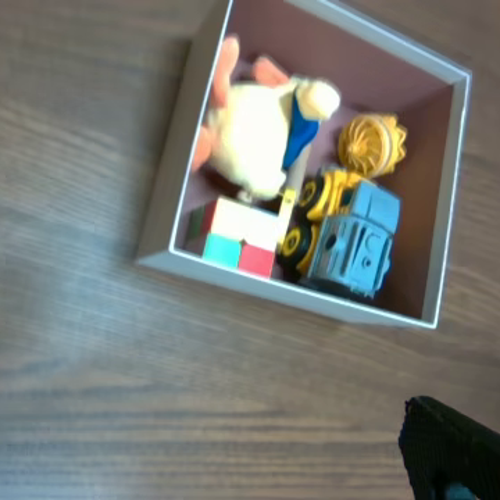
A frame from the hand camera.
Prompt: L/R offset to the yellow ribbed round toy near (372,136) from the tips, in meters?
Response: Roughly 0.148 m right.

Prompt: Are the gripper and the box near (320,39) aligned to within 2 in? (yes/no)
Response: No

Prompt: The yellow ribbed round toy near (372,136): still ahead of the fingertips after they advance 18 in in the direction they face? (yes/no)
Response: No

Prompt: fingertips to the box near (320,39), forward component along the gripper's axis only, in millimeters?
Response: 287 mm or so.

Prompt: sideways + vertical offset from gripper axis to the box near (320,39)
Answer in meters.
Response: Move 0.097 m right and 0.067 m up.

